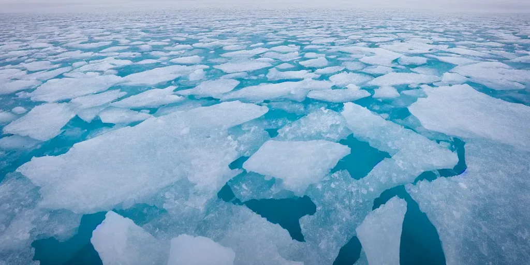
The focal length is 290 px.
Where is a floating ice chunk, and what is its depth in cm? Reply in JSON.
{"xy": [144, 160], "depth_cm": 325.1}
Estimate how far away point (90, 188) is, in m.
2.90
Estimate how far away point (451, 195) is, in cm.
276.3
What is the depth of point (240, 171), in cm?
314.8
